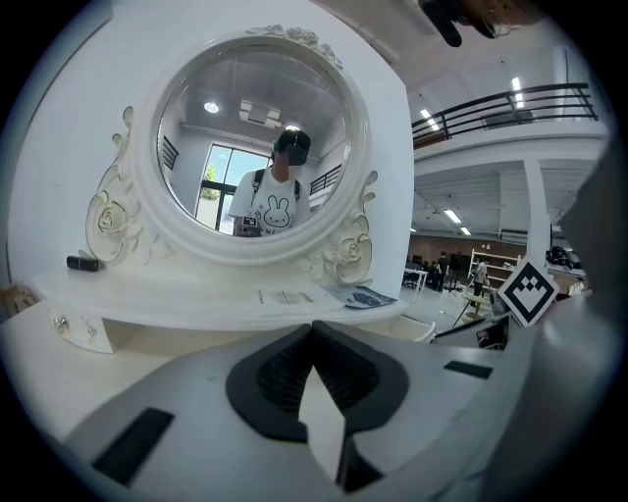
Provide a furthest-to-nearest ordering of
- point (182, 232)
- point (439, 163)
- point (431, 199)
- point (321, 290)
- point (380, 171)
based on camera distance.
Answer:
point (431, 199) → point (439, 163) → point (380, 171) → point (321, 290) → point (182, 232)

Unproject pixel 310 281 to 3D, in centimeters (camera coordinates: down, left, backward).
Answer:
(7.5, 0.5, -31.9)

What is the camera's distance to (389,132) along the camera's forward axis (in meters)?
0.45

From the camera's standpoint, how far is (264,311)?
0.19m

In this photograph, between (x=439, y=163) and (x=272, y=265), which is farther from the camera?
(x=439, y=163)

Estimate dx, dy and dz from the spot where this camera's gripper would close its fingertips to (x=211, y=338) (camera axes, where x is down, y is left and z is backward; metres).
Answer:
(0.057, 0.130, -0.031)

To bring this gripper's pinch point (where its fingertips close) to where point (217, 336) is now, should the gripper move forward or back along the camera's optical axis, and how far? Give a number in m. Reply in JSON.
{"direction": "forward", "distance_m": 0.034}

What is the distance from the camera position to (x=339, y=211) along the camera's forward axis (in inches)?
12.37

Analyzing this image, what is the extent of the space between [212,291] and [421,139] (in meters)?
3.92

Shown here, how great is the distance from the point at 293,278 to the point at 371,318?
167 millimetres

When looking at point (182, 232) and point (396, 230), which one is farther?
point (396, 230)

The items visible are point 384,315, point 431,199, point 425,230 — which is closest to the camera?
point 384,315

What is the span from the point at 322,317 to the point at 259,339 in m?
0.15

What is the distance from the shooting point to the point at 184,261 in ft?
0.68

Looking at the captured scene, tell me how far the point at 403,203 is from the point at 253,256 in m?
0.58

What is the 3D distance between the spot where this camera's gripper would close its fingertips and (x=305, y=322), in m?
0.10

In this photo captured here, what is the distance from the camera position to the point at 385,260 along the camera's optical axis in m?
0.49

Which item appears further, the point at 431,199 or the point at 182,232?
the point at 431,199

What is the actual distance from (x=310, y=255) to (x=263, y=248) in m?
0.10

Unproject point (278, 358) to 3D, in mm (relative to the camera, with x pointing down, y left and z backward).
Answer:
(53, 17, -60)

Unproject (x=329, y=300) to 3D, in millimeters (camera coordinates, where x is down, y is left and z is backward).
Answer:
(97, -30, -262)

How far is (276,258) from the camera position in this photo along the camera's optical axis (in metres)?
0.27

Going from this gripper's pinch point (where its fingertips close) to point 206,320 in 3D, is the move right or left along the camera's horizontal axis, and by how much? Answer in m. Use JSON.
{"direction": "left", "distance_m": 0.134}

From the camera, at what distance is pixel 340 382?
0.210 ft

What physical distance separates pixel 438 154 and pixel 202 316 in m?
3.10

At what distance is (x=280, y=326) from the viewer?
6.87 inches

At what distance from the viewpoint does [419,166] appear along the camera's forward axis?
209.2 cm
